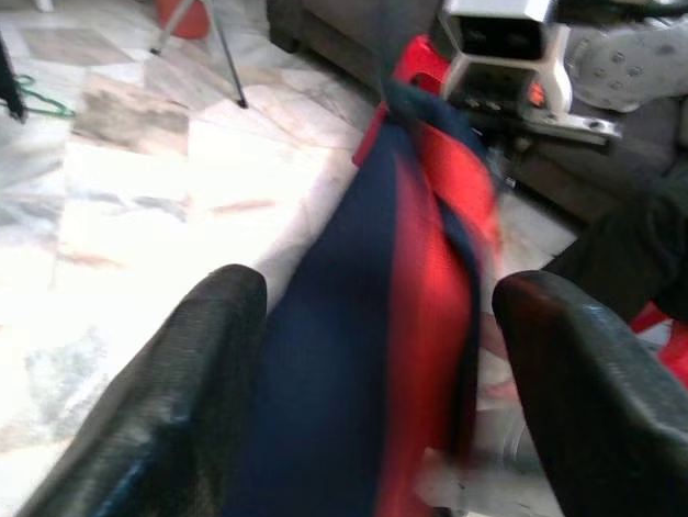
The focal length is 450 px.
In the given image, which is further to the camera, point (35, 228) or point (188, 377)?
point (35, 228)

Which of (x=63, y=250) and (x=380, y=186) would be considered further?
(x=63, y=250)

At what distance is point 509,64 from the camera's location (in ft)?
0.70

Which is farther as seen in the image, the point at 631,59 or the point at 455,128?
the point at 631,59

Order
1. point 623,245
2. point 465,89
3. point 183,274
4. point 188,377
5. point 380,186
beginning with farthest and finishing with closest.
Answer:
point 183,274 > point 623,245 > point 465,89 > point 380,186 > point 188,377

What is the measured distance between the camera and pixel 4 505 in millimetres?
656

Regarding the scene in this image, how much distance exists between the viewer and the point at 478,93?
22.7cm

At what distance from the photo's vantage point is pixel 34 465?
695mm

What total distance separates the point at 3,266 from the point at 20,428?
34.3 cm

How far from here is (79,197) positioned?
3.413 ft

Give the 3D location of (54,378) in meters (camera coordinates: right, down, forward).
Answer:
(-0.509, 0.211, 0.782)

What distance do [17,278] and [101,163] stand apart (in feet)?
1.25

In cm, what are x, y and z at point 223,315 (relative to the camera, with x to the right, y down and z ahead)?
(-2.0, 0.9, 7.3)

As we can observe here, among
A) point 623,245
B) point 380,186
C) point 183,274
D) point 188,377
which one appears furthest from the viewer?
point 183,274

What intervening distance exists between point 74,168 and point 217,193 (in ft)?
1.13

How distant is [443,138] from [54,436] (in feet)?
2.76

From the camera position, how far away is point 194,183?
46.46 inches

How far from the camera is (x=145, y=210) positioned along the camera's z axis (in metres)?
1.07

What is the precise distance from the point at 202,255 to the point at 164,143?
1.362 feet

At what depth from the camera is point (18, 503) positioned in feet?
2.17

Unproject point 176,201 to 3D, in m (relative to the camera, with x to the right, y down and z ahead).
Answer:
(-0.422, -0.144, 1.121)

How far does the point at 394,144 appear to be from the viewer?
5.81 inches

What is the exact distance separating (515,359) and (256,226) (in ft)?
3.59
